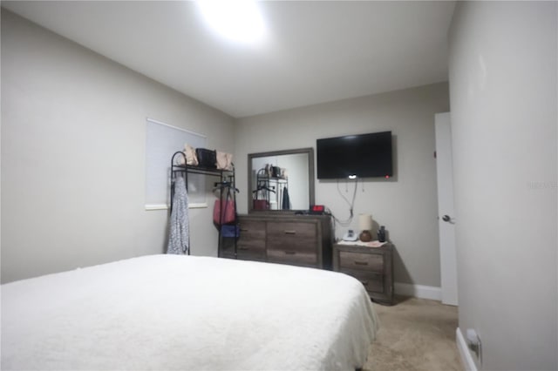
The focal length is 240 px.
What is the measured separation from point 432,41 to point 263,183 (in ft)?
8.61

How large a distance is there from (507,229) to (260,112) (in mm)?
3384

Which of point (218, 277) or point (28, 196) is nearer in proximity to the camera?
point (218, 277)

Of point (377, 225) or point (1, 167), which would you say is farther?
point (377, 225)

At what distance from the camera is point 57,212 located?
1851 mm

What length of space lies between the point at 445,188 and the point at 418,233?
63 centimetres

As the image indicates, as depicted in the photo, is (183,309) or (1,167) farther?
(1,167)

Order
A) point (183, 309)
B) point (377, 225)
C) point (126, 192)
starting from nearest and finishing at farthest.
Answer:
point (183, 309), point (126, 192), point (377, 225)

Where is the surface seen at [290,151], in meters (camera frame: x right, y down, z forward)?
(0.18, -0.50, 3.56)

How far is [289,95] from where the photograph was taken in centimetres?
315

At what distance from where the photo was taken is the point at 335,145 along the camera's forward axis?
3.22 m

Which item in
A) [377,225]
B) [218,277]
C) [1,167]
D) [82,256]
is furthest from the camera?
[377,225]

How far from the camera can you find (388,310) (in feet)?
7.92

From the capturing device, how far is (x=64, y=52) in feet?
6.39

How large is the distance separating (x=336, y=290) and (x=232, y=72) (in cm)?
238

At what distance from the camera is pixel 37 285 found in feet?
4.05

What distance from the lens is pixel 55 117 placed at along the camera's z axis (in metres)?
1.87

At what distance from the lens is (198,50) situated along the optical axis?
2.17 m

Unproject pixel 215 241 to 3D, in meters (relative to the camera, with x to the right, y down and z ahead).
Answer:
(-0.94, 0.83, 3.51)

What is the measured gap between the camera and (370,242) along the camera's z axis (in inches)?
110

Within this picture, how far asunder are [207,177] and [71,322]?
106 inches

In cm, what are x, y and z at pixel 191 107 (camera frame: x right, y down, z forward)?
(-118, -105, 319)

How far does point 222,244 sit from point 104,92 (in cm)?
229
